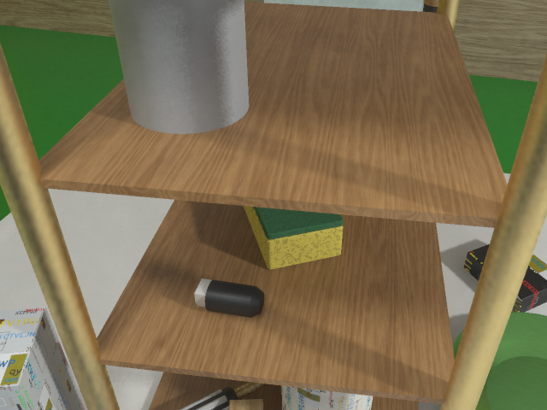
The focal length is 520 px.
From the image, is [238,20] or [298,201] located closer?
[298,201]

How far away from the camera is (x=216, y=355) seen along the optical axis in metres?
0.35

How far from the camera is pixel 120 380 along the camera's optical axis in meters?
0.51

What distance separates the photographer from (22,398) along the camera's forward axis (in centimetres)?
32.6

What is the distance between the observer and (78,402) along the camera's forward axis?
1.387ft

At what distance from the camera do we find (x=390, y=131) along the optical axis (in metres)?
0.30

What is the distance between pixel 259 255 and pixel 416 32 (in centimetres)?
23.9

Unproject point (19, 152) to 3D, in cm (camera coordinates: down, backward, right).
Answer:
(-2.5, -25.2, -11.9)

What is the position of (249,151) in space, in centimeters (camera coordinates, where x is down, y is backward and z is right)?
(-2.9, -28.6, -1.3)

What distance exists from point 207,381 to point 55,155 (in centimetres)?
29.3

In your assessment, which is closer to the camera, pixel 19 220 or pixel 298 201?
pixel 298 201

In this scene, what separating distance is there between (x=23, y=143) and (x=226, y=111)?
10.7 cm

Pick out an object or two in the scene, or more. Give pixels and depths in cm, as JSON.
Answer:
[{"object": "plug", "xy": [229, 297], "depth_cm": 36.6}]

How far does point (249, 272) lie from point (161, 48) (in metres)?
0.20

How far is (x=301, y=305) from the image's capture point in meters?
0.38

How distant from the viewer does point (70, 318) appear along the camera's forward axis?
31.6cm

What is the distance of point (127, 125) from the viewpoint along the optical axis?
313mm
